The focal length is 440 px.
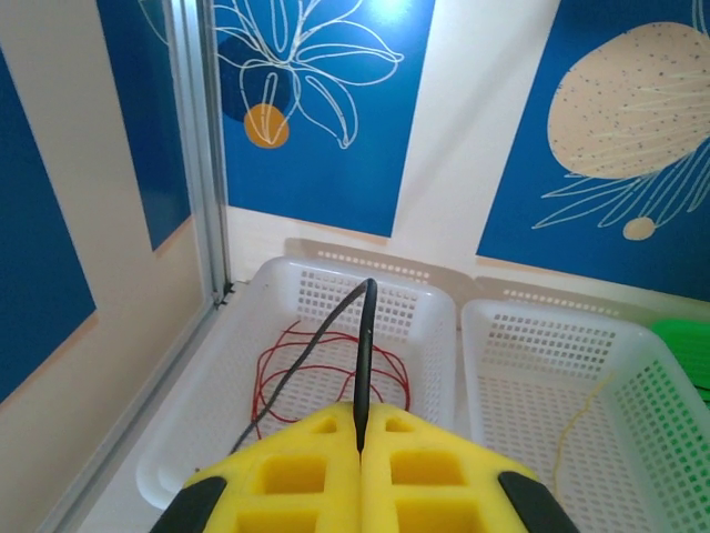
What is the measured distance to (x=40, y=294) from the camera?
384 millimetres

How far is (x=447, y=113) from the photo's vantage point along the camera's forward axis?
20.51 inches

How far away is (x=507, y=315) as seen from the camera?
57.9 cm

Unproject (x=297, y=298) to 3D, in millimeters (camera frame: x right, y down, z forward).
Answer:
(-83, 46, 628)

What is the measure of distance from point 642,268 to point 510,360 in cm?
21.6

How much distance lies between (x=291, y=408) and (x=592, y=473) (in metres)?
0.364

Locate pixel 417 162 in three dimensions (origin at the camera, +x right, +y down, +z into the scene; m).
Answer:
(0.080, -0.133, 0.563)

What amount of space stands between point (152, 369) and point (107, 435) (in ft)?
0.354

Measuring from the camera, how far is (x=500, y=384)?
1.958 ft

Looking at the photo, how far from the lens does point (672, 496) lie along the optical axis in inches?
18.30

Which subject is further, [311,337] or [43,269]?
[311,337]

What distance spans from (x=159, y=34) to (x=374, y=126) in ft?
0.859

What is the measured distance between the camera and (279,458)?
0.071 m

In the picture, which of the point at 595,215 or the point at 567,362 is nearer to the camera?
the point at 595,215

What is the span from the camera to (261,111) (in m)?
0.564

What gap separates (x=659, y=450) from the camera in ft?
1.630

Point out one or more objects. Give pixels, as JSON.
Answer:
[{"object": "thin tan strand", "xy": [561, 439]}, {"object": "black cable", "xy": [365, 344]}, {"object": "red cable", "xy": [322, 358]}]

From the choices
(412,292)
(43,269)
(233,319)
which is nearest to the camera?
(43,269)
